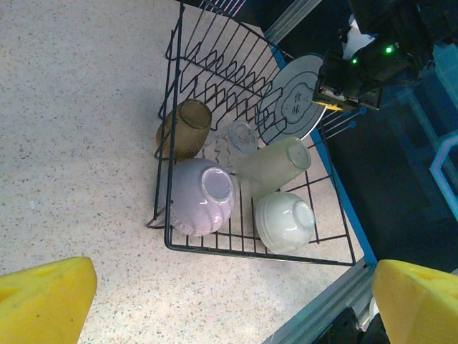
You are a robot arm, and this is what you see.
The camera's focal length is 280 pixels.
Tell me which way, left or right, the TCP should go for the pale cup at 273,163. right
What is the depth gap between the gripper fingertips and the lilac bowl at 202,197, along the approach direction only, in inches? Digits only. 9.3
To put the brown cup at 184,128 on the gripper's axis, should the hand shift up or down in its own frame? down
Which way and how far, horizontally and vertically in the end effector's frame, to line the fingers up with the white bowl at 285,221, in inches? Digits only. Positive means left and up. [-3.3, -8.0]
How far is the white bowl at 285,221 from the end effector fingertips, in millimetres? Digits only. 371
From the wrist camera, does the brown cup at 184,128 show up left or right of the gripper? left
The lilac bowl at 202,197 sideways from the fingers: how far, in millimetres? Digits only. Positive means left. +40
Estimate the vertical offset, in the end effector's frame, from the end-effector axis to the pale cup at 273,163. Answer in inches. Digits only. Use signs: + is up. -4.5
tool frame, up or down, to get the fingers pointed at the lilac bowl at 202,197 down
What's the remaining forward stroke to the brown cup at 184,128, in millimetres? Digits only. 296
